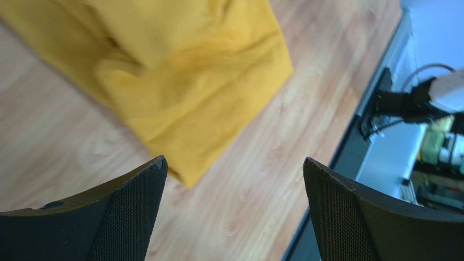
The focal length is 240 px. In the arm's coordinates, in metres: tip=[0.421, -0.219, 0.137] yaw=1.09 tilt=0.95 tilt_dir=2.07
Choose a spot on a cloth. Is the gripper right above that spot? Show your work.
Cloth: at (181, 62)
Going straight down, the gripper lands at: (171, 140)
Gap right in the picture ≈ 0.017 m
Gap up in the picture ≈ 0.077 m
Picture right, in the arm's axes = (cos(yaw), sin(yaw)) = (cos(1.09), sin(1.09)) = (0.462, 0.887)
Picture up, in the arm's axes = (-sin(yaw), cos(yaw)) = (-0.887, 0.462)
Move = gap right · picture right + gap up · picture up = 0.017 · (0.462, 0.887) + 0.077 · (-0.887, 0.462) = (-0.060, 0.051) m
Target = tip + move = (0.421, -0.219) + (-0.060, 0.051) = (0.361, -0.168) m
Length of the move = √((-0.060)² + 0.051²) = 0.079 m
Lined up (within 0.02 m)? 0.079 ≥ 0.02, so no
